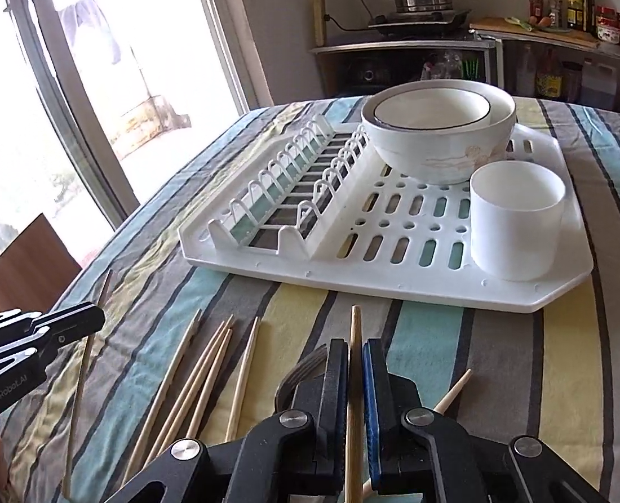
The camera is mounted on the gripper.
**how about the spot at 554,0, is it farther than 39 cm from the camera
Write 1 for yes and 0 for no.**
1

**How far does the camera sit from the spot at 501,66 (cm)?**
roughly 91.6 cm

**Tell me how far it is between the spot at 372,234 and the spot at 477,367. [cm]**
roughly 14.6 cm

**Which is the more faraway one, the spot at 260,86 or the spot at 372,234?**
the spot at 260,86

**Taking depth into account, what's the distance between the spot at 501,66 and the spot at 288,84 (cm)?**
roughly 79.2 cm

